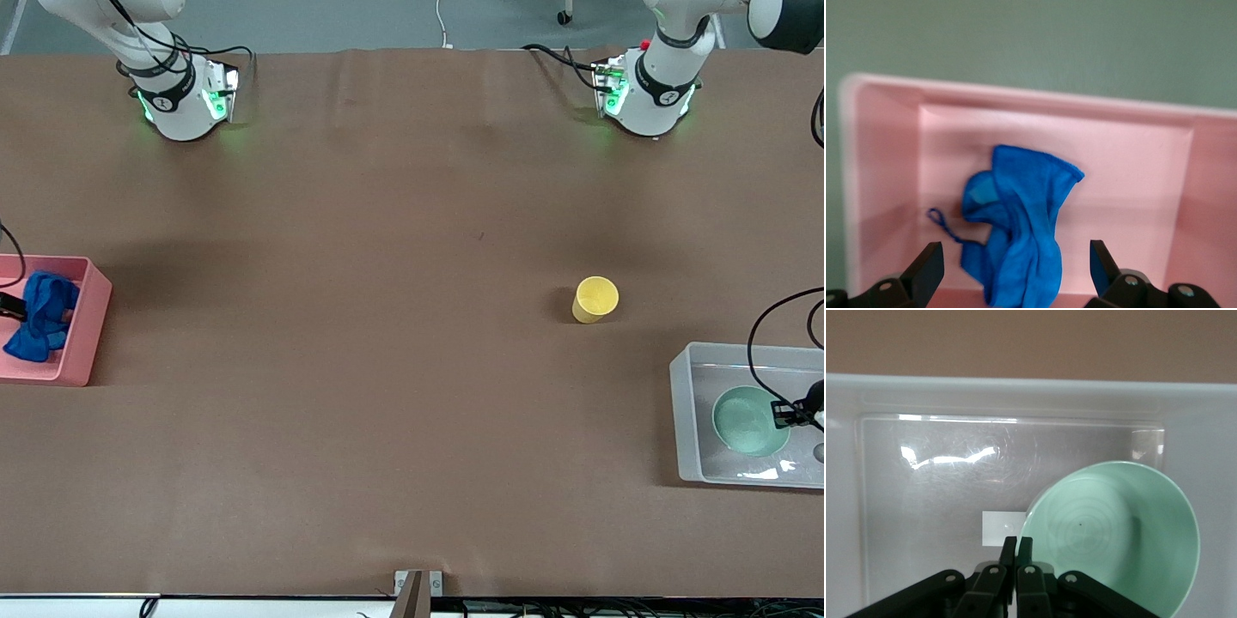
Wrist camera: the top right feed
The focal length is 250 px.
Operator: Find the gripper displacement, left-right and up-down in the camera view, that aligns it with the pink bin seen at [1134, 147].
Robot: Right by 125 millimeters, then up by 54 millimeters
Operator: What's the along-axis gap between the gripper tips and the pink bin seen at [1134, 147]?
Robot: 118 millimeters
